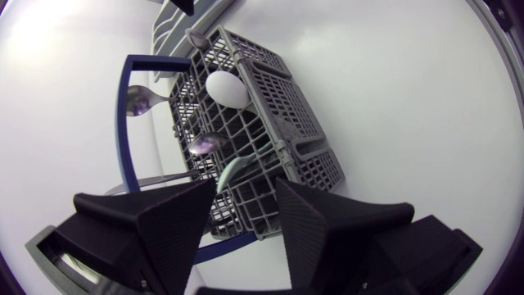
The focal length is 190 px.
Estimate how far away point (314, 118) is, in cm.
23.3
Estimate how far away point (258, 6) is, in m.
0.29
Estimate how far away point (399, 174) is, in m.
0.17
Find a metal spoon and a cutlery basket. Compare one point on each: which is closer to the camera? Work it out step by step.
Metal spoon: at (142, 98), depth ≈ 22.3 cm
Cutlery basket: at (290, 161), depth ≈ 13.3 cm
Depths: 13.3 < 22.3
Closer to the camera: cutlery basket
